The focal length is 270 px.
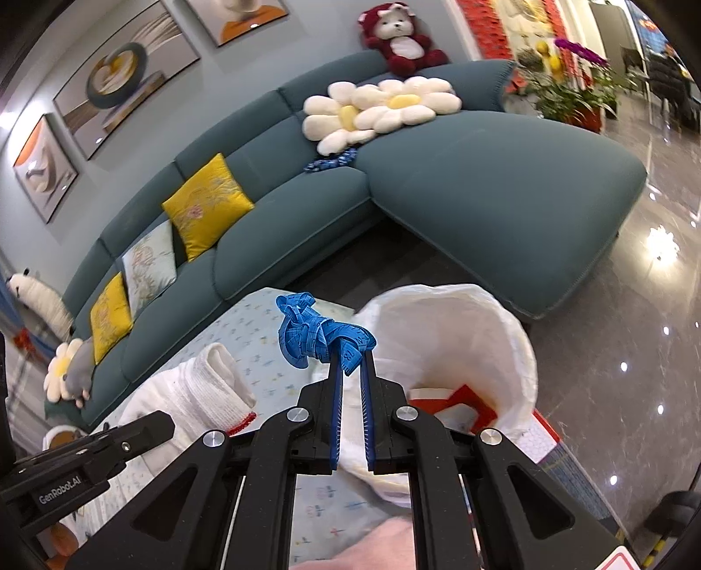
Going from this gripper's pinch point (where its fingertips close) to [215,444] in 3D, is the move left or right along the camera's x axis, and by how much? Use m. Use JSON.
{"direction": "left", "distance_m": 0.039}

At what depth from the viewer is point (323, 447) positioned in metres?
0.068

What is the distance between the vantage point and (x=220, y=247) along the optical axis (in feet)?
3.554

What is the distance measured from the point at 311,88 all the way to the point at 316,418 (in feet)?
5.463

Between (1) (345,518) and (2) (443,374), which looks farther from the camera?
(2) (443,374)

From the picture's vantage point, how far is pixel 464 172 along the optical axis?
1.995ft

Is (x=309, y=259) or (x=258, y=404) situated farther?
(x=309, y=259)

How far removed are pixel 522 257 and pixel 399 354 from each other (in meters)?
0.292

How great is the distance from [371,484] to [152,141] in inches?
73.87

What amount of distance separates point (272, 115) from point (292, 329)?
1539mm

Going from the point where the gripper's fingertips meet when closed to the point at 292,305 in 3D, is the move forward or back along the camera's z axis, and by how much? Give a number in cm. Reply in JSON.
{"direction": "forward", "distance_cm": 2.7}

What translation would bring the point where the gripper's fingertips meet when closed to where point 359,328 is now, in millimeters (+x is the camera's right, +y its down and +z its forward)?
(2, -20, 8)

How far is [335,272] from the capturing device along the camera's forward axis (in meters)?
1.250

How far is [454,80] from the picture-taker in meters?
0.984

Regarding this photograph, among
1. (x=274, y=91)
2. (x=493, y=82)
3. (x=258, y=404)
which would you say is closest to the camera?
(x=258, y=404)

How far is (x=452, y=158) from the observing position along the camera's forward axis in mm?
673

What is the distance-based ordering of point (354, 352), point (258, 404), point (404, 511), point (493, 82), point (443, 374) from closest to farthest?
point (354, 352)
point (404, 511)
point (258, 404)
point (443, 374)
point (493, 82)

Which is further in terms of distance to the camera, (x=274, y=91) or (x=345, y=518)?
(x=274, y=91)

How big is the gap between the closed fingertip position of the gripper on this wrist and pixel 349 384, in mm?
229

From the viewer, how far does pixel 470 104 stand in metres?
0.974

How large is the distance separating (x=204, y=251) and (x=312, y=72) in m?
1.182

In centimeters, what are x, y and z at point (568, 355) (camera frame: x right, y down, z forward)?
(60.7, 17.0, 57.5)

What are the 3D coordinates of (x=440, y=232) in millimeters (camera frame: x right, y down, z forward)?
(211, -149, 616)

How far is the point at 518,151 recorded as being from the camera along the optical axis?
56.3 cm

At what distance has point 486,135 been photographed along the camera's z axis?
676mm

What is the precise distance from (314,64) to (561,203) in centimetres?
162.6

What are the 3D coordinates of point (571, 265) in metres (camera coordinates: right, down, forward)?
(0.417, -0.056, 0.390)
